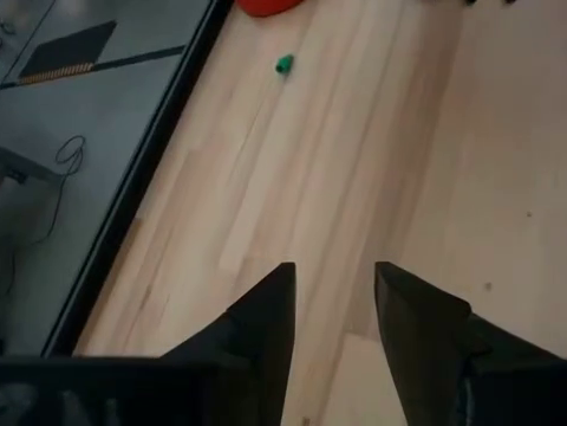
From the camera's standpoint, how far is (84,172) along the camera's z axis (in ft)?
7.88

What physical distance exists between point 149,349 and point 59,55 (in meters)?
4.12

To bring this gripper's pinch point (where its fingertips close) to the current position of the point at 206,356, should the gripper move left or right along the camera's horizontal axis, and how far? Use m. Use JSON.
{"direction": "left", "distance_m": 0.029}

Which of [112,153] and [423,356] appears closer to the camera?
[423,356]

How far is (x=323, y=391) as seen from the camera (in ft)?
0.71

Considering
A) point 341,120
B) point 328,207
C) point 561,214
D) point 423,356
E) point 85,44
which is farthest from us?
point 85,44

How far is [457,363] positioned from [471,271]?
0.16 m

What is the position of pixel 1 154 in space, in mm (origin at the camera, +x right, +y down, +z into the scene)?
(-1631, -339, 2309)

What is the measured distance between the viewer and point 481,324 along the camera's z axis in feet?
0.22

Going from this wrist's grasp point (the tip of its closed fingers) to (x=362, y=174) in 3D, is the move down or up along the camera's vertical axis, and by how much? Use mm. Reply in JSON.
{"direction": "up", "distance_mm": 46}

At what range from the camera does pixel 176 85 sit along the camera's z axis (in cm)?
41.3

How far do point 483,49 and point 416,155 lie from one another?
0.09 metres

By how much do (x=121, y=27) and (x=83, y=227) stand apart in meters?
1.82

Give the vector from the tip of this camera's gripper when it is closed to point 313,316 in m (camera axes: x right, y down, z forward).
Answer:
(0.002, 0.045, 0.130)

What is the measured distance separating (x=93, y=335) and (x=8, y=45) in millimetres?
5480

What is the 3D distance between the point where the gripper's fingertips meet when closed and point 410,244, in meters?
0.13

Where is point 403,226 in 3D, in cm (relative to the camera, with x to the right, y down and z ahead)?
(7.3, 0.8, 22.9)

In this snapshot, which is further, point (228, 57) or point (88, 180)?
point (88, 180)

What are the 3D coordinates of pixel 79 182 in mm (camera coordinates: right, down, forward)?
(-1221, -181, 2370)

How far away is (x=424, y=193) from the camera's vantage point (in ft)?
0.75

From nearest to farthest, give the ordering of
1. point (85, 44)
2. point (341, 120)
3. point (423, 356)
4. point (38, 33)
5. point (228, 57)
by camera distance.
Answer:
point (423, 356) → point (341, 120) → point (228, 57) → point (85, 44) → point (38, 33)

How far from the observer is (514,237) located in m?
0.19

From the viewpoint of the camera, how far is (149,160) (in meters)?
0.40

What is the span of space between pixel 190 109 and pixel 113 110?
7.933 feet

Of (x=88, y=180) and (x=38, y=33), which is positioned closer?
(x=88, y=180)

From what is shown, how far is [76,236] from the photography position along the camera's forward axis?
213.5 centimetres

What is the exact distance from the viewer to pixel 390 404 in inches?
7.63
